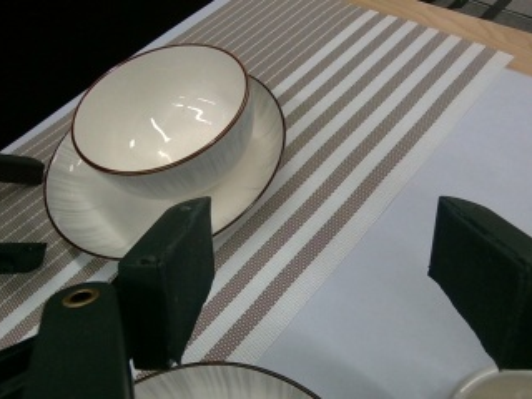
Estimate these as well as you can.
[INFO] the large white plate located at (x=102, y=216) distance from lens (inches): 10.4
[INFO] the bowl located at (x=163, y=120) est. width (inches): 4.5
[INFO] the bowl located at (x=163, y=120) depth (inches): 10.5
